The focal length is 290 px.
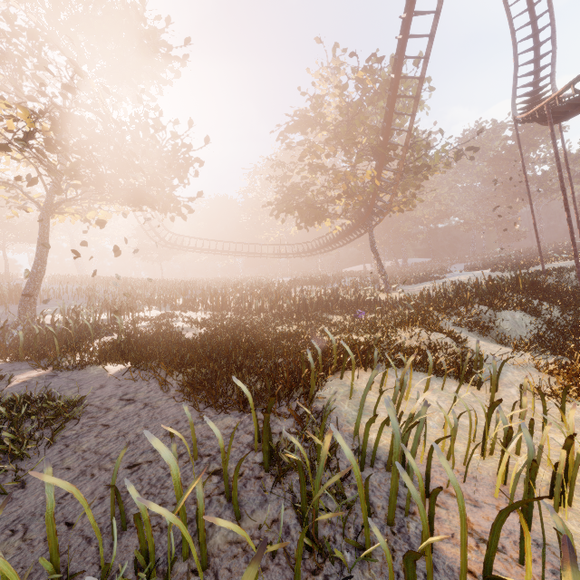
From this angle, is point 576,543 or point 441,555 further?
point 576,543

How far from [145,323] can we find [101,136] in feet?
28.1

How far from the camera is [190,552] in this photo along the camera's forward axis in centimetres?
247

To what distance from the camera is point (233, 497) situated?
2.73 metres

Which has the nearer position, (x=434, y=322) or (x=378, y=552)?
(x=378, y=552)

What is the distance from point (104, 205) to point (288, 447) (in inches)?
812

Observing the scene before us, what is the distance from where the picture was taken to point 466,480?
12.3 feet

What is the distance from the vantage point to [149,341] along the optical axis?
31.6ft

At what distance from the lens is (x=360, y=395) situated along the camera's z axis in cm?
591

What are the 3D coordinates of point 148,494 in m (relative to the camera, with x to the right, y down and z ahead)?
(-1.57, 2.26, 3.20)

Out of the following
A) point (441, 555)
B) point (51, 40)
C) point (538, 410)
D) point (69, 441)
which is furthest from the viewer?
point (51, 40)

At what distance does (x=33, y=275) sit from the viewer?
1275 cm

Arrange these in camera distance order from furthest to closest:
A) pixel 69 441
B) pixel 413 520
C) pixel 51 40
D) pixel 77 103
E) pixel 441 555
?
pixel 51 40
pixel 77 103
pixel 69 441
pixel 413 520
pixel 441 555

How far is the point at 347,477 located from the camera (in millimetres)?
3227

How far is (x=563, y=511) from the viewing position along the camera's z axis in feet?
11.3

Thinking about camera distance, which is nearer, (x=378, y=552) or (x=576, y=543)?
(x=378, y=552)

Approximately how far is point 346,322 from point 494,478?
11632 mm

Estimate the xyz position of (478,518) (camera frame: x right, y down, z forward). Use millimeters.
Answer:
(1936, 2344, 2971)

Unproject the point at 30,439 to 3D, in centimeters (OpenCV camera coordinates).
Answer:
(-393, 227, 439)

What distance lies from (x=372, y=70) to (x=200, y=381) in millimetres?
25039

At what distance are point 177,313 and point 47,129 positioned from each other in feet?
32.8

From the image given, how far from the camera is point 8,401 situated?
5.65 metres

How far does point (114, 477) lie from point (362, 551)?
227 centimetres
